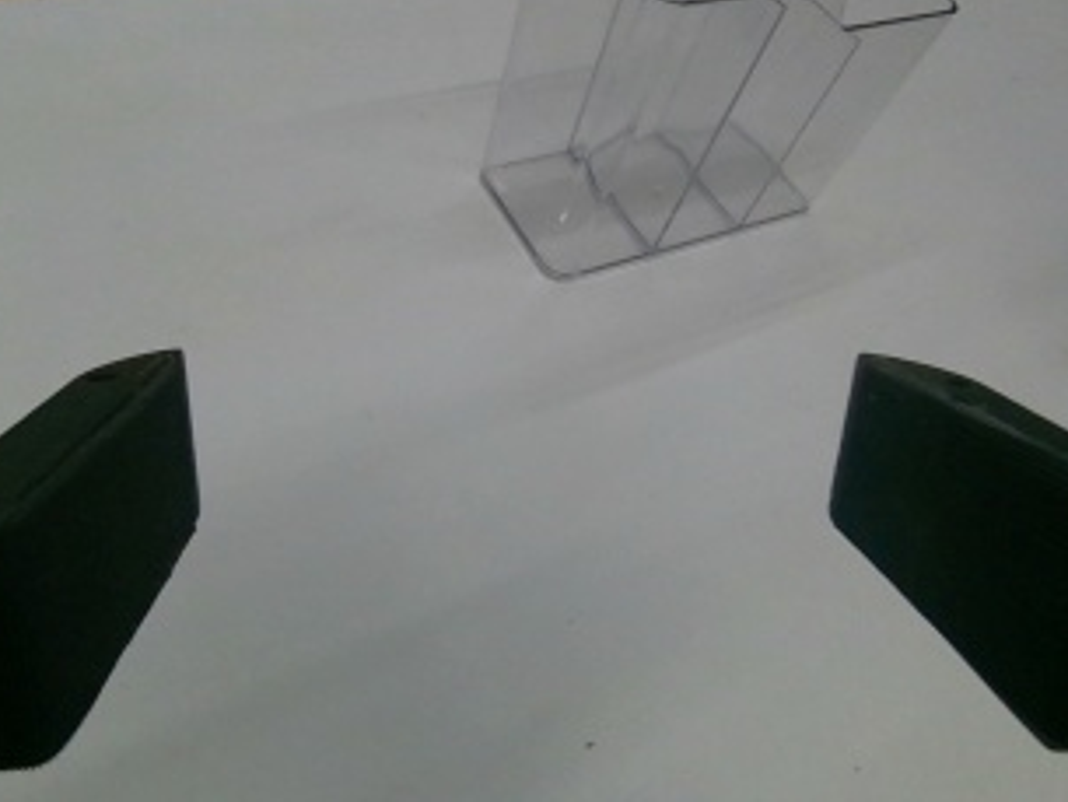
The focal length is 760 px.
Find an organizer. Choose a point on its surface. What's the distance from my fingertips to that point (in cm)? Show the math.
Where the fingertips would meet: pixel (533, 395), depth ≈ 11.2 cm
Organizer: pixel (698, 82), depth ≈ 20.5 cm
Forward = object depth - fingertip depth = 20.5 - 11.2 = 9.3 cm
Right of the fingertips ≈ 5.3 cm
Down from the fingertips ≈ -8.3 cm
Total distance = sqrt(forward^2 + right^2 + down^2) = sqrt(9.3^2 + 5.3^2 + (-8.3)^2) = 13.5 cm
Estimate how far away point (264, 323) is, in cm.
23.2
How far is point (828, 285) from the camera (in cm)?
28.3
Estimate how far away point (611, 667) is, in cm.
19.2
